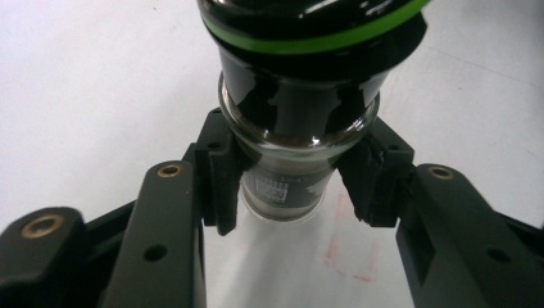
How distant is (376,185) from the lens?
7.9cm

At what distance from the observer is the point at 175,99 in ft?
0.628

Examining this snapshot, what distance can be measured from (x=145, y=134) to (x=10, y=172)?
78 mm

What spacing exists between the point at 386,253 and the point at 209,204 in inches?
4.46

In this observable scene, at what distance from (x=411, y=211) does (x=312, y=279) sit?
8.8cm

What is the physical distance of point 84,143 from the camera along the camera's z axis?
6.83 inches

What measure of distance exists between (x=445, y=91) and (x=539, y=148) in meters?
0.068

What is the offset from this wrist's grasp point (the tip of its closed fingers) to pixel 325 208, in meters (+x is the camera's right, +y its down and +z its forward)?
(0.026, 0.036, 0.052)

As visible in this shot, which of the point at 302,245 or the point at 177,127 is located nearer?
the point at 302,245

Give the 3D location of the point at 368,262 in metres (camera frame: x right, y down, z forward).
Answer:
(0.051, 0.057, 0.147)

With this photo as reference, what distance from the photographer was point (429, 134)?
0.185 metres

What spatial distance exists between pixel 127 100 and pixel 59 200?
0.074m

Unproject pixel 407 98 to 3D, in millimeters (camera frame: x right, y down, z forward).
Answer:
(97, -40, 199)

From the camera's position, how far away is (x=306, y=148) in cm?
6.7

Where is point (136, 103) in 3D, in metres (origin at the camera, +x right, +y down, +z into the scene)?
(-0.092, -0.035, 0.189)

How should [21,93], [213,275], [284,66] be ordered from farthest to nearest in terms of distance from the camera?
[21,93] > [213,275] > [284,66]

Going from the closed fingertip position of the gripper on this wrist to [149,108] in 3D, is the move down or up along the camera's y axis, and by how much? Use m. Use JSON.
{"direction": "up", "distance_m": 0.026}

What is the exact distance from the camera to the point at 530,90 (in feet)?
0.679

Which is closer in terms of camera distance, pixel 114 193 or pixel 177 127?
pixel 114 193

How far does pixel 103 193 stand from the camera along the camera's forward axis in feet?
0.522

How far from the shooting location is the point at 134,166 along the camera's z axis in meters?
0.167

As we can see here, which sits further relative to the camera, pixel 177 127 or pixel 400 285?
pixel 177 127

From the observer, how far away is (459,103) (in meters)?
0.199

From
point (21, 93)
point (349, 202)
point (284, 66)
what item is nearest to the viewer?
point (284, 66)

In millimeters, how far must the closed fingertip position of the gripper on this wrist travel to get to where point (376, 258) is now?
88

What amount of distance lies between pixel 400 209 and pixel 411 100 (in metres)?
0.148

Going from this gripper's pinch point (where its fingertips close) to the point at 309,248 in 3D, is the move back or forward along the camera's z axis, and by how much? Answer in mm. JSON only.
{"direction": "forward", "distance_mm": 41}
